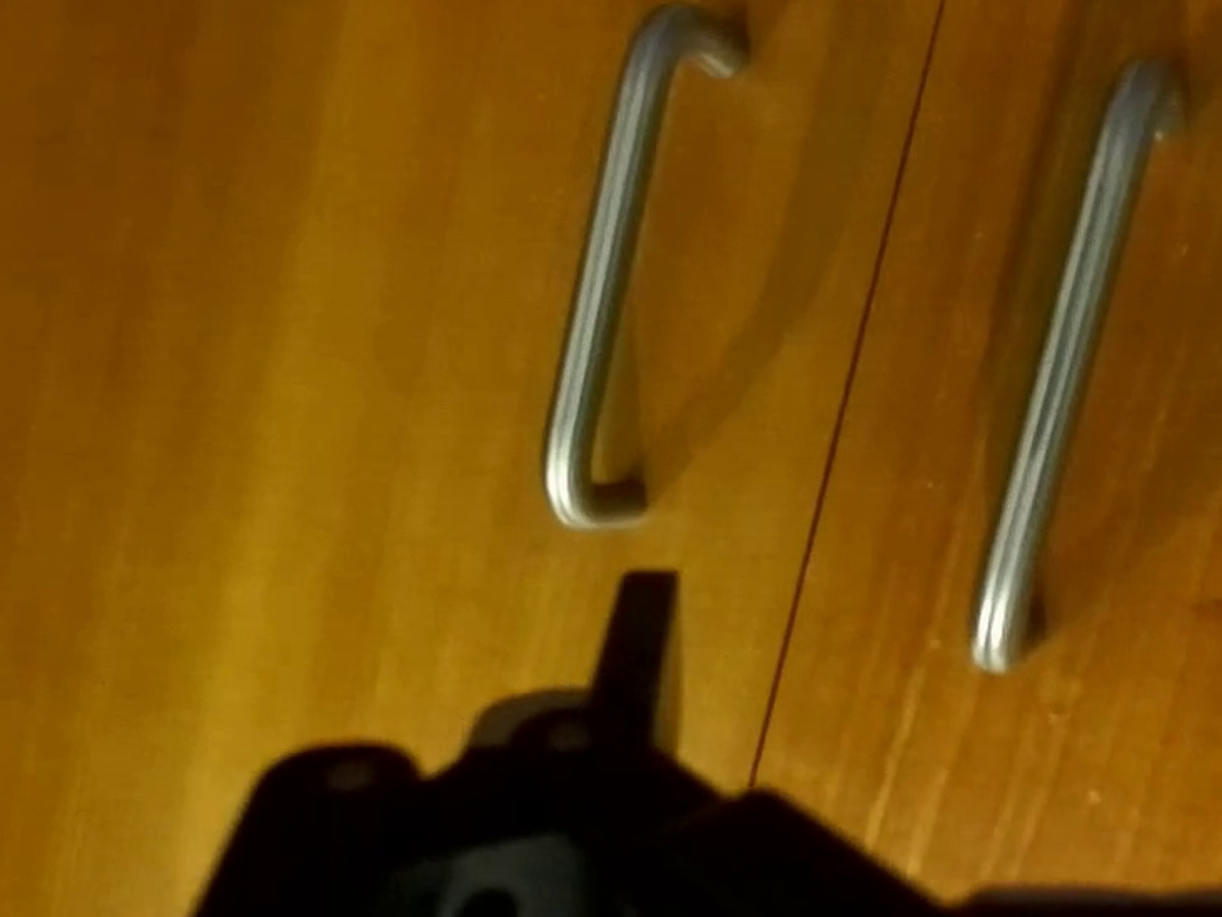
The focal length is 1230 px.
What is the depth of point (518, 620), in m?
0.272
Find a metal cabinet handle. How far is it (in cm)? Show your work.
Location: (1144, 111)
Edges: (982, 668), (1158, 63)
Size in pixels = √((1158 - 982)² + (668 - 63)²) = 630 px
Actual size ≈ 10.0 cm
Depth = focal length × actual size / size in pixels = 1230 × 10.0 / 630 = 19.5 cm
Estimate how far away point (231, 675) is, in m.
0.306
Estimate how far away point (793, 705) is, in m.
0.245
